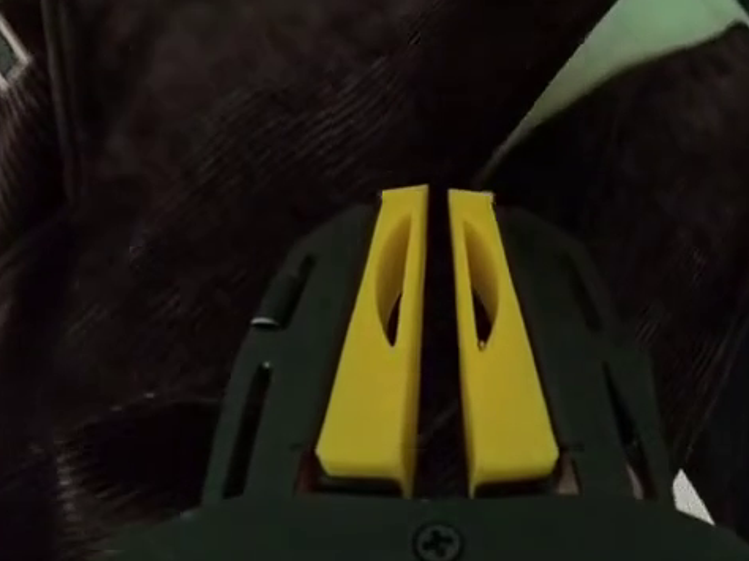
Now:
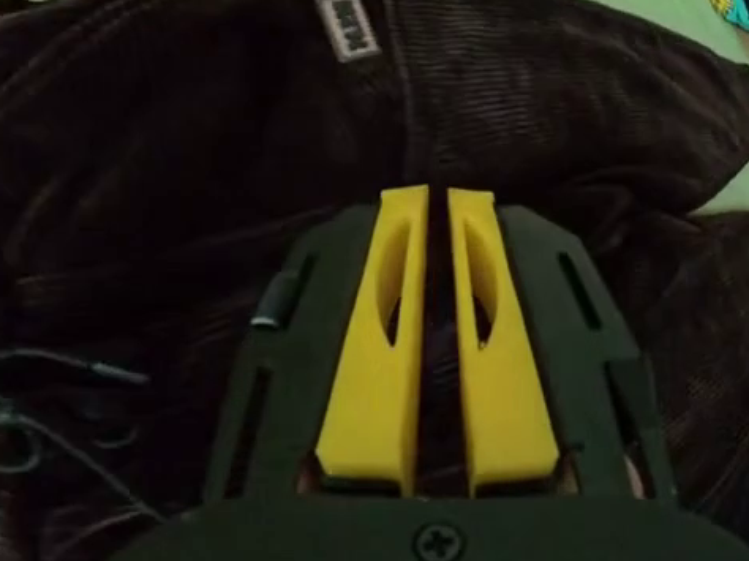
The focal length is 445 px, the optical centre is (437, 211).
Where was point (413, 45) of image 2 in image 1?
[70, 42]
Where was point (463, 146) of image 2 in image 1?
[140, 132]
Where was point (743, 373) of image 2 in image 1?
[693, 267]
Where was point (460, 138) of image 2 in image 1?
[135, 124]
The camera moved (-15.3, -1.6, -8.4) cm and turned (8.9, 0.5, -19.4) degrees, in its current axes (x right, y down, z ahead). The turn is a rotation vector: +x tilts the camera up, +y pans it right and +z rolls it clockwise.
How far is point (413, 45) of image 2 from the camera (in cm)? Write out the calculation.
Match in image 1: (70, 42)
Lens distortion: too large to triangulate
Estimated depth ≈ 28.8 cm
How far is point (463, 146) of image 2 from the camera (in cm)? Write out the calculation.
Match in image 1: (140, 132)
Lens distortion: too large to triangulate
Estimated depth ≈ 28.5 cm
